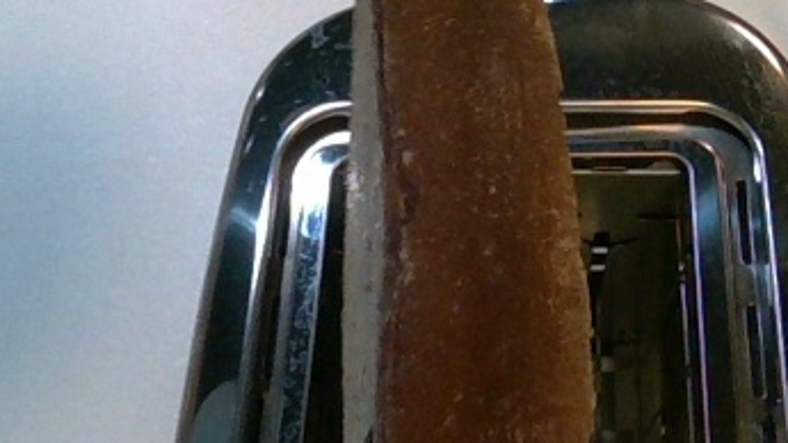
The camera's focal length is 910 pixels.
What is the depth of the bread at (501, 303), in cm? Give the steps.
Real size ≈ 1.8 cm
Opposite edges: (372, 311), (587, 299)
Size in pixels = √((587 − 372)² + (311 − 299)²) = 215 px
Depth = focal length × real size ÷ size in pixels = 910 × 1.8 ÷ 215 = 7.6 cm
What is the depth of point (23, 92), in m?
0.523
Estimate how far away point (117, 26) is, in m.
0.535
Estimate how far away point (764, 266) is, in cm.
20.8
